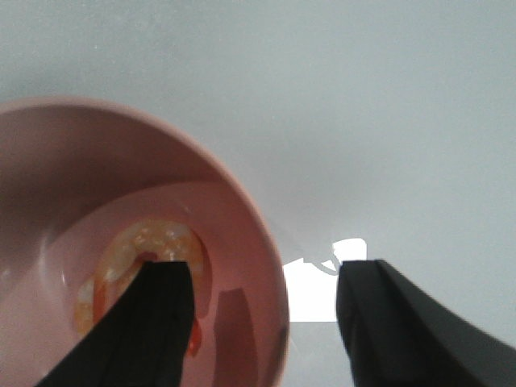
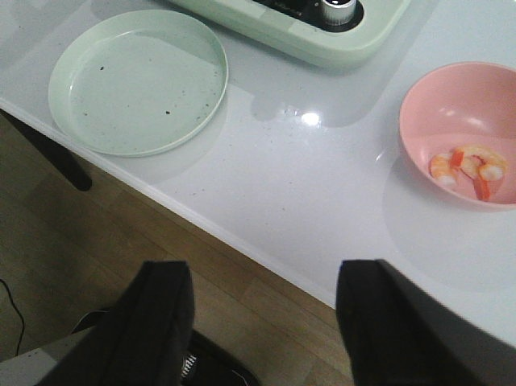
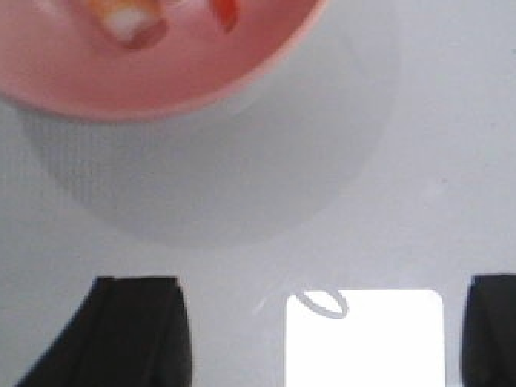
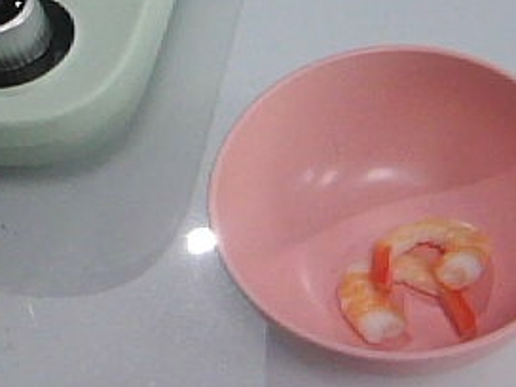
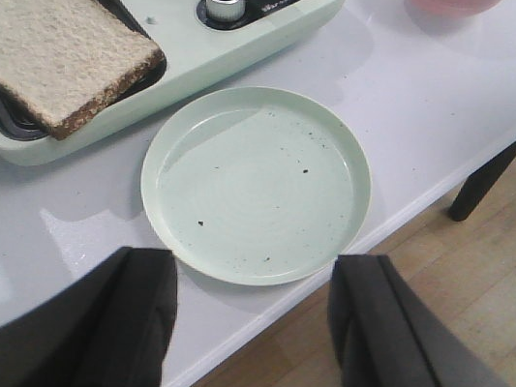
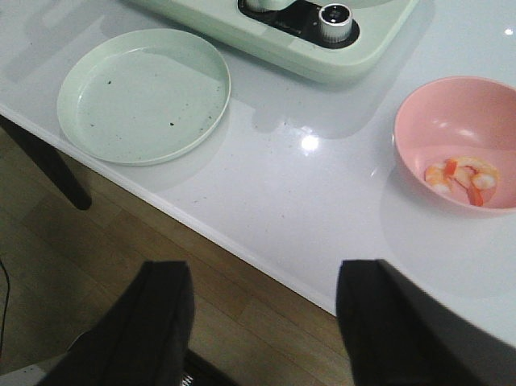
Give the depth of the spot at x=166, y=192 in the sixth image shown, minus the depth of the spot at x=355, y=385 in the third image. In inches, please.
4.3 inches
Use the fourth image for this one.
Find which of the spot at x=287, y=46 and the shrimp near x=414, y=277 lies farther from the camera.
the spot at x=287, y=46
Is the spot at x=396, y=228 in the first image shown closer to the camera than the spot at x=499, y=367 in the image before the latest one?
yep
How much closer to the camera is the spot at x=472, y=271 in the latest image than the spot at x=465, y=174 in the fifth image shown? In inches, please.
3.2 inches
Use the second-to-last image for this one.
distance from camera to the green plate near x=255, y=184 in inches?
15.6 inches
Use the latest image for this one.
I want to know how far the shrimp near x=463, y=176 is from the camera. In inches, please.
14.3 inches
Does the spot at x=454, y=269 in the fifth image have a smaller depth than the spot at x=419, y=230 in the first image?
nope
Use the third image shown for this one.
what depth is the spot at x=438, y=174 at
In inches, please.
10.9 inches
